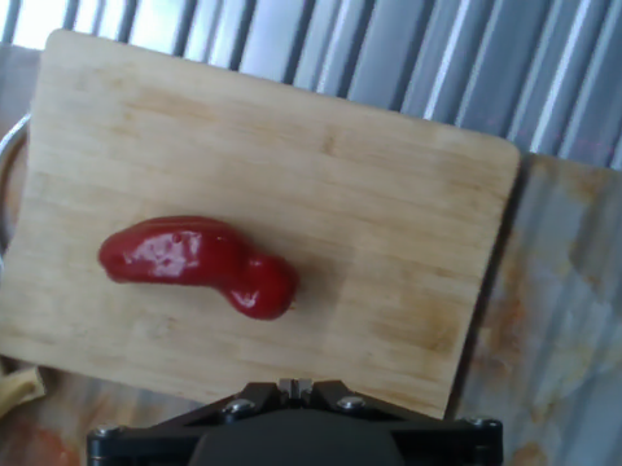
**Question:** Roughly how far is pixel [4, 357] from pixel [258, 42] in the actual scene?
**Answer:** ~30 cm

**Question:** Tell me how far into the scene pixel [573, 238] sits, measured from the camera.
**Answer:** ~43 cm

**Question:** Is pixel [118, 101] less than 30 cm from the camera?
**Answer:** nope

